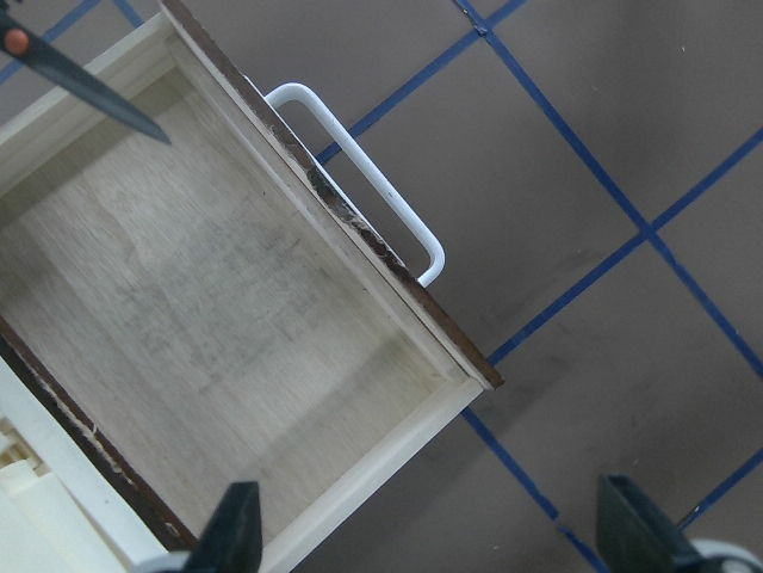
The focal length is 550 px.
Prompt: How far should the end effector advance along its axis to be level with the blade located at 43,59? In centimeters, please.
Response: 9.3

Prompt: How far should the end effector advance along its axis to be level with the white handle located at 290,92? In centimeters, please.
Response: 23.2

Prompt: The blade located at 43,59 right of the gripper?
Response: no

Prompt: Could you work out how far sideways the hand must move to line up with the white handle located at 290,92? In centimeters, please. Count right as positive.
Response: -7.7

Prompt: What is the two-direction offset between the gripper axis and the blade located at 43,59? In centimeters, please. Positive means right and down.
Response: [-16.1, -15.0]

